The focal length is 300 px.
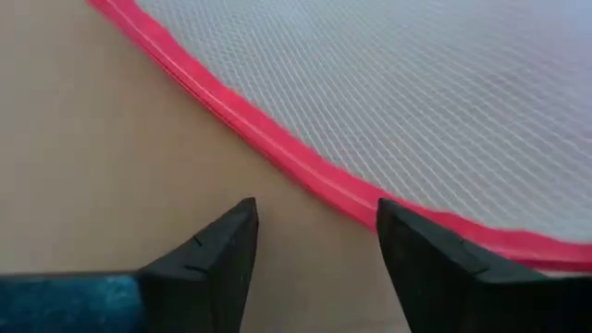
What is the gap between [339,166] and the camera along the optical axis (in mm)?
137

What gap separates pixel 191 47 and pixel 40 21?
80 millimetres

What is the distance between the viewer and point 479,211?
125mm

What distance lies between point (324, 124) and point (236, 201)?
0.182 feet

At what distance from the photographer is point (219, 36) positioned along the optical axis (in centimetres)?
16.3

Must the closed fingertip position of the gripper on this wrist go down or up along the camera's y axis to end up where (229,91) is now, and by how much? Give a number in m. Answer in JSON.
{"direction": "up", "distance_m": 0.057}

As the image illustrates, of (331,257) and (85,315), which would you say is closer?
(85,315)

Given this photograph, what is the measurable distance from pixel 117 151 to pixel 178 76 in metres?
0.047

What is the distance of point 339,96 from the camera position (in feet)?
0.499

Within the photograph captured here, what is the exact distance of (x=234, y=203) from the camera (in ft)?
0.422

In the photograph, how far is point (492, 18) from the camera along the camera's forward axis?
160mm

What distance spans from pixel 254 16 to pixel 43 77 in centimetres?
11.0

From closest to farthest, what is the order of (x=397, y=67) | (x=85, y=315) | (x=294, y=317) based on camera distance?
(x=85, y=315)
(x=294, y=317)
(x=397, y=67)

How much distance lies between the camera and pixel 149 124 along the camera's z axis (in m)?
0.142

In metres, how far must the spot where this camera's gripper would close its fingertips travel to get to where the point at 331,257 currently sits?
0.025

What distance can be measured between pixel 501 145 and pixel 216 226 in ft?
0.429

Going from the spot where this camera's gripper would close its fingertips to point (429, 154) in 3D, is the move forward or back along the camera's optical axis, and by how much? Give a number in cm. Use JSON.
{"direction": "forward", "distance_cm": 2.7}

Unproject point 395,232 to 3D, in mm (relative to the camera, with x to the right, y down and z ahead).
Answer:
(32, 20, 93)

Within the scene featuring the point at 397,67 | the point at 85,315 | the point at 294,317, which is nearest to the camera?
the point at 85,315

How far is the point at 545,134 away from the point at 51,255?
209 mm

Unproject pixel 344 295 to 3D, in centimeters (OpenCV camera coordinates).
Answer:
(2.0, 5.1, 12.0)

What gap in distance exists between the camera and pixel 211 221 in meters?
0.124

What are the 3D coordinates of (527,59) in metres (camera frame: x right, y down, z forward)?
(0.117, -0.054, 0.149)

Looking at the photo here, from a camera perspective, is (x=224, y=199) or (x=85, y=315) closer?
(x=85, y=315)

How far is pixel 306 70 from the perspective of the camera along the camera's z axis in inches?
6.24

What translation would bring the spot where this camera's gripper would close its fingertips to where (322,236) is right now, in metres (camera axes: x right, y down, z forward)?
(0.001, 0.010, 0.019)

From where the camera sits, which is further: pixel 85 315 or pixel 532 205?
pixel 532 205
